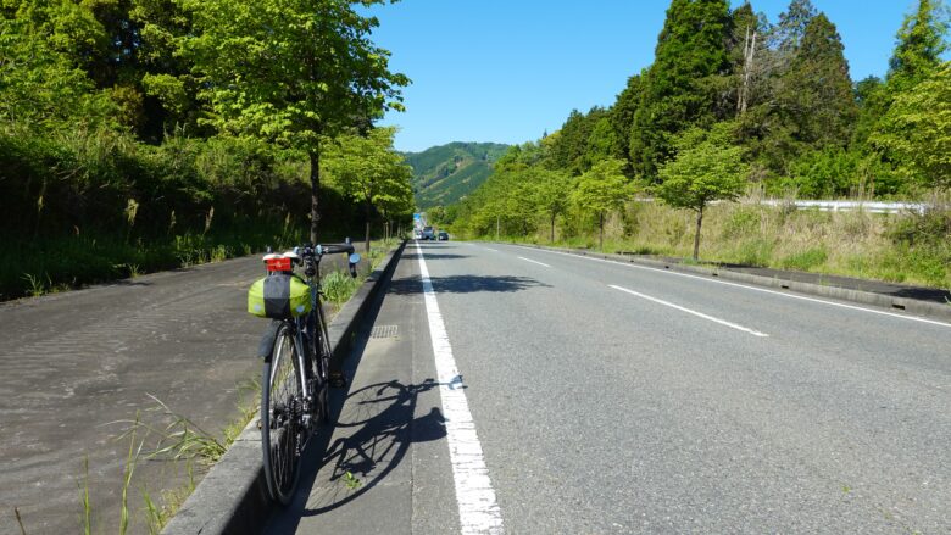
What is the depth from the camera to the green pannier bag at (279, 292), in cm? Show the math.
Edges: (247, 295), (311, 295)
True size across the line of sight ≈ 30.4 cm
Apparent size = 311 − 247 = 64 px
Focal length ≈ 520 px
Distance = focal length × true size ÷ apparent size = 520 × 30.4 ÷ 64 = 247.0 cm
